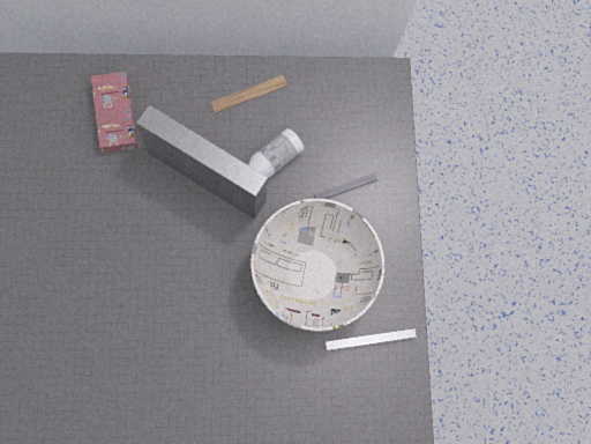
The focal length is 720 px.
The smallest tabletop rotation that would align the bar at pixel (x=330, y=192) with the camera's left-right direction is 21°.
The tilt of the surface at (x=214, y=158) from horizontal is 0°.
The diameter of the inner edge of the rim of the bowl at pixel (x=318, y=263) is 20.4 centimeters.
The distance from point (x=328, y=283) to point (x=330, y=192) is 16.3 centimeters.
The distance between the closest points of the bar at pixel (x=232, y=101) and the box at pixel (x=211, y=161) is 9.3 centimeters.
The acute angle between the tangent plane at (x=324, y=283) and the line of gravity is 90°.
